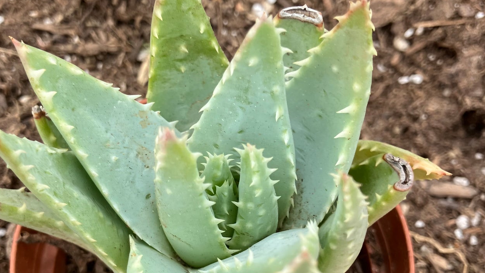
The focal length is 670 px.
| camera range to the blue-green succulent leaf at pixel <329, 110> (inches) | 5.9 |
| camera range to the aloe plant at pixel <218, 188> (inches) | 5.9 |
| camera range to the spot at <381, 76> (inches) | 9.3 |
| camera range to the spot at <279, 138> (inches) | 5.8 |
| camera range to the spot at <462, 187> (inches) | 8.9 |
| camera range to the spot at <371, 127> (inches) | 9.1 |
